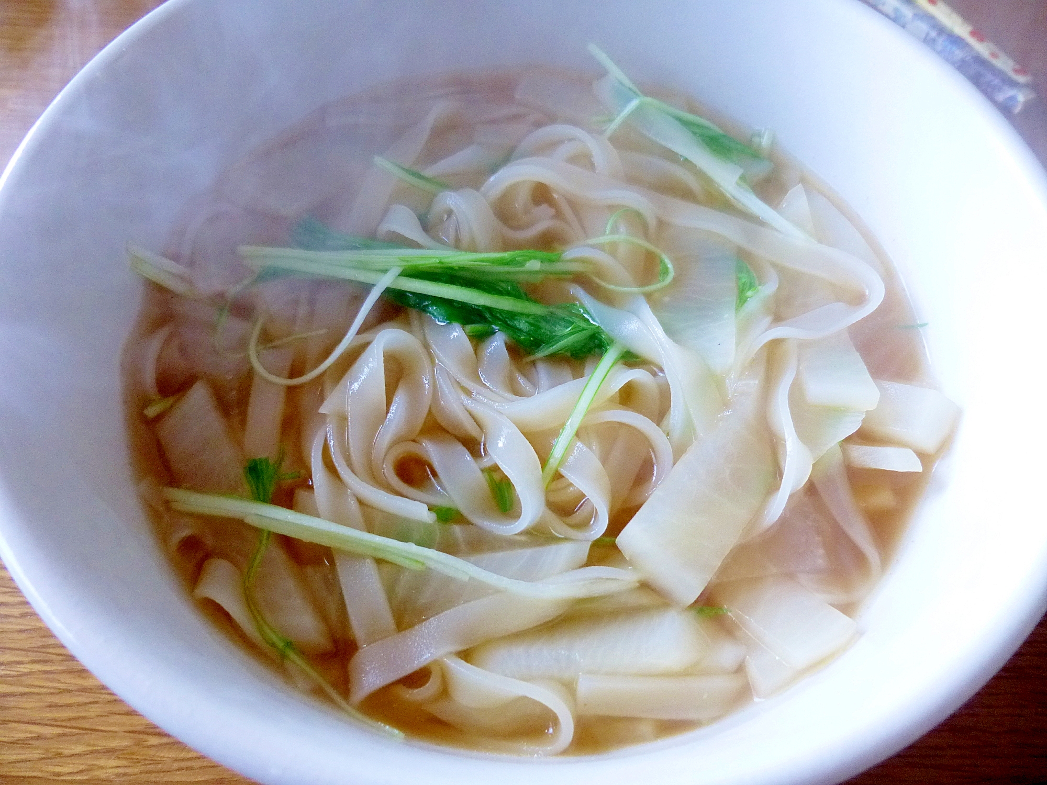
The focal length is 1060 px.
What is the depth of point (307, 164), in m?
0.214
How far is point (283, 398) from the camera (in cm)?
19.3
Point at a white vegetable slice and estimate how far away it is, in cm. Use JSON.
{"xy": [598, 646], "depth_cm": 17.1}
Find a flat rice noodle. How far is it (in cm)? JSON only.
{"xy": [722, 227], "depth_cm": 20.6}
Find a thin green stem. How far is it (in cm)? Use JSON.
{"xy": [580, 411], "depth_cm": 18.2}
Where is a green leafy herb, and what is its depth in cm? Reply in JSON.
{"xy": [381, 546], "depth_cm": 17.3}
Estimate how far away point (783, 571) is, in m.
0.180
